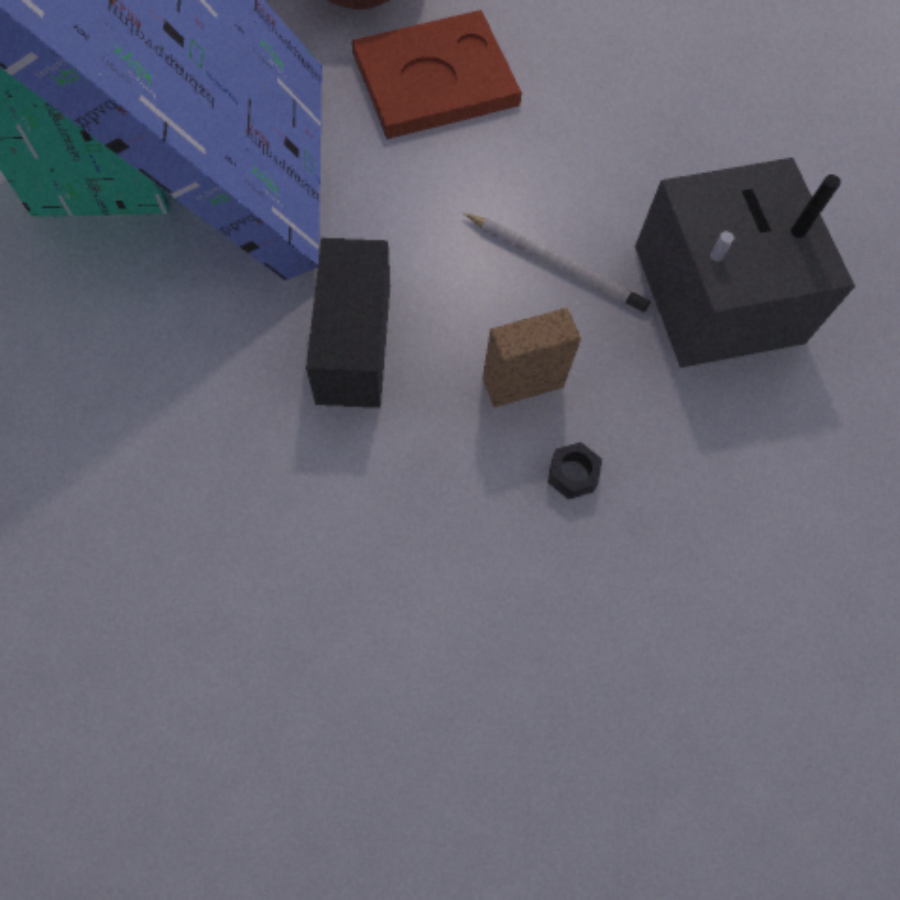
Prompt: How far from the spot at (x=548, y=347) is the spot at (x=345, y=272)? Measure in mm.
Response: 120

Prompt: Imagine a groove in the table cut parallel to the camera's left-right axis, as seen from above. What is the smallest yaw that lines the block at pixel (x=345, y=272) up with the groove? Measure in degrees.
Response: 88

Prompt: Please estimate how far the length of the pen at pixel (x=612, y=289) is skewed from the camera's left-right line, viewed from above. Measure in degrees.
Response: 31

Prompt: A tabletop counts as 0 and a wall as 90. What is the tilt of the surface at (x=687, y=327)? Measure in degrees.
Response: 90

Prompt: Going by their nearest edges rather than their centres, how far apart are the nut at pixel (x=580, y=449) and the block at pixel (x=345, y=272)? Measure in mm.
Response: 101

